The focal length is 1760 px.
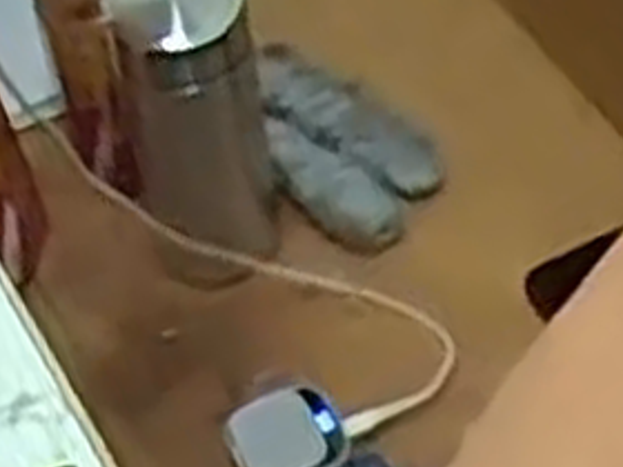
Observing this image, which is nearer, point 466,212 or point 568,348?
point 568,348

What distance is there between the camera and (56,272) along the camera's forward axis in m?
0.991

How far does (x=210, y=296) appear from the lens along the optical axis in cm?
100.0

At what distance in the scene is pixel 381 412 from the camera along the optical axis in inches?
36.96

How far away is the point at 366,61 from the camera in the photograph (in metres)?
1.063

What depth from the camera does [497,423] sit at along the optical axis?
31.6 cm

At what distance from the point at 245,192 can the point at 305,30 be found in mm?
150

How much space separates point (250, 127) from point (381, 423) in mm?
171

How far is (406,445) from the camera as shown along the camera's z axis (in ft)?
3.038

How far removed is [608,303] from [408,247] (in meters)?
0.681

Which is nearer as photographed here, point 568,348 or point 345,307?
point 568,348

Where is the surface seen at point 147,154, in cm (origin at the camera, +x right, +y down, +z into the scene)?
(-8.2, -4.0, 89.0)

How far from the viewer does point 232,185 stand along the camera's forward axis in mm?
953

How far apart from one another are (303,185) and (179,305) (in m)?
0.099

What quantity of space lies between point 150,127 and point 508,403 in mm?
575

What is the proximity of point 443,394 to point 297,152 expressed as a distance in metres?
0.174

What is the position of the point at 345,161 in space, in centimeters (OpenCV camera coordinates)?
(2.0, -4.2, 102.5)

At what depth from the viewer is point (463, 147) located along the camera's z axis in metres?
1.048

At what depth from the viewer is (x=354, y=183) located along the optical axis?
1017 millimetres

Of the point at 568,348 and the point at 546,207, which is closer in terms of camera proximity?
the point at 568,348

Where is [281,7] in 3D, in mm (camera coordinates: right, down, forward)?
(-19, -139, 1082)
